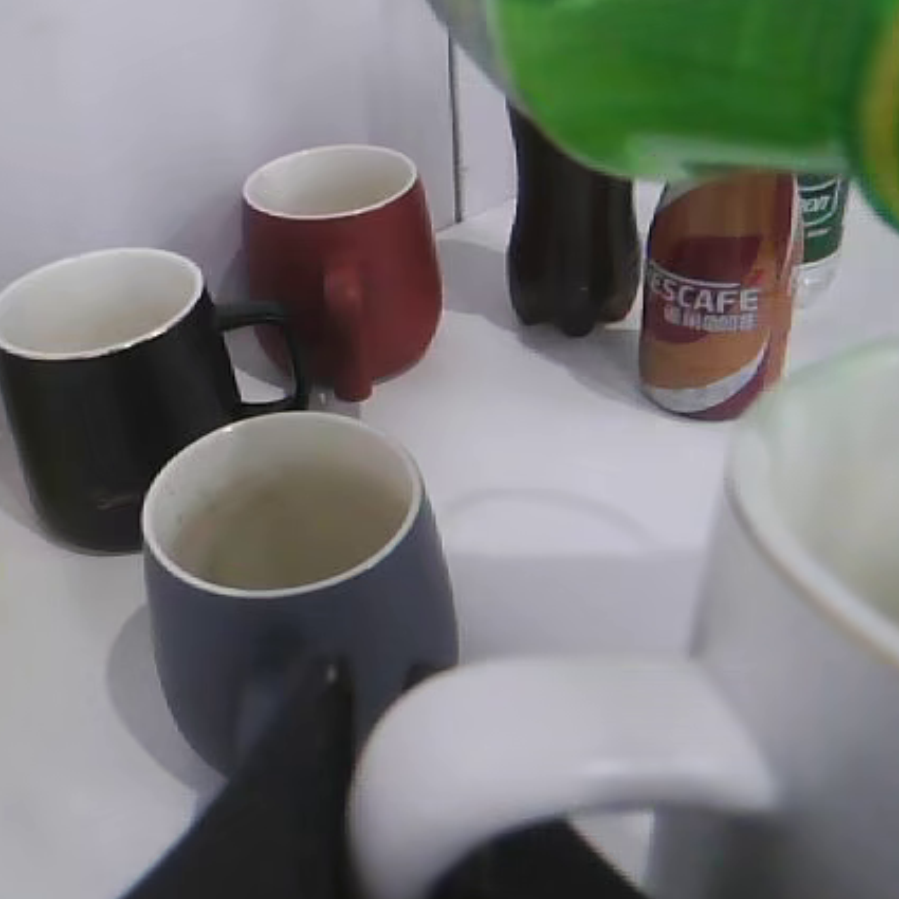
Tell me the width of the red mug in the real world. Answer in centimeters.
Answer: 8.5
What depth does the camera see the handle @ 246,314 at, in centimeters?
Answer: 40.5
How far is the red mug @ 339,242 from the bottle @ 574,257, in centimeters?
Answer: 11.4
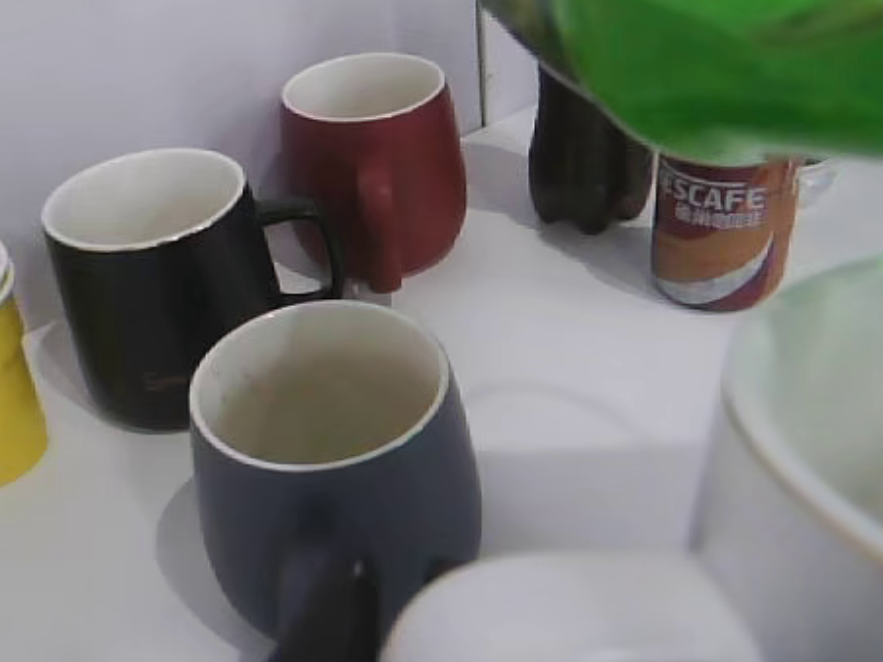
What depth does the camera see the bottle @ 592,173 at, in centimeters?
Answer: 47.7
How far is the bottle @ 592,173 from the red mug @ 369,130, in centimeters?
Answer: 11.9
